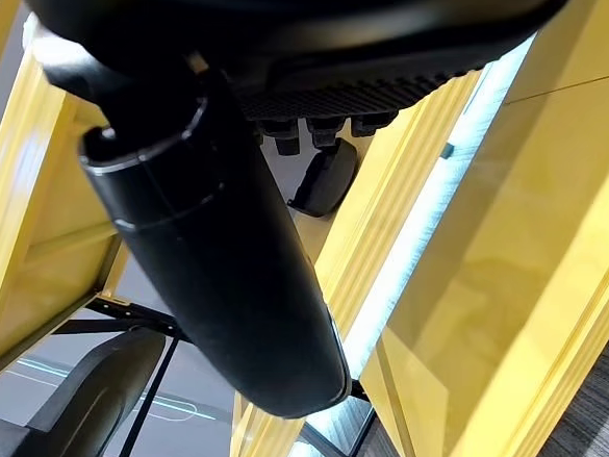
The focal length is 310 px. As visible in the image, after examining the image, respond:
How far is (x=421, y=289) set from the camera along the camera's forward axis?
832 millimetres

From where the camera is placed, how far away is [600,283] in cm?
47.0

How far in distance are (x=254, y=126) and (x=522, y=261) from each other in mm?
673

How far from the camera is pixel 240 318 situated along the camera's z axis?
0.062m

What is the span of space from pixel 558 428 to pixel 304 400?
0.773 meters

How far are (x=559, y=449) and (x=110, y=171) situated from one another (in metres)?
0.838

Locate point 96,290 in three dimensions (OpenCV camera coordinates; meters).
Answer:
(-0.489, 0.146, 0.712)

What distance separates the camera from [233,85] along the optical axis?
56 mm

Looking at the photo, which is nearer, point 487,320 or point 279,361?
point 279,361

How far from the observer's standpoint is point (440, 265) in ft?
2.633

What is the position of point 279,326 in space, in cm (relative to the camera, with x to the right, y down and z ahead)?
(-0.5, 2.1, 6.7)

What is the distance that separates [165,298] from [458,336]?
73.1 centimetres

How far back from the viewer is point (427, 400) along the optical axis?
676mm

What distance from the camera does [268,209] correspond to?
58mm

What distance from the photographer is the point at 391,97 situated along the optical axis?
6.5 centimetres

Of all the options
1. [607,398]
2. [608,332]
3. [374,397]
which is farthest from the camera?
[374,397]

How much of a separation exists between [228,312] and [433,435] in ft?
2.438

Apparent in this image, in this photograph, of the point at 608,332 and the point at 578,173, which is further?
the point at 578,173

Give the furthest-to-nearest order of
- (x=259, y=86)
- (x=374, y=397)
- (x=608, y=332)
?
(x=374, y=397)
(x=608, y=332)
(x=259, y=86)

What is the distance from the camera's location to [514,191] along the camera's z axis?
2.247ft

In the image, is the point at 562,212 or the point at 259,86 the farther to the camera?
the point at 562,212

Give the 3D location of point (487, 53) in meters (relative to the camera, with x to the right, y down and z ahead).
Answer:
(0.029, -0.028, 0.051)

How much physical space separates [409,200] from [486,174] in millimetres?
567
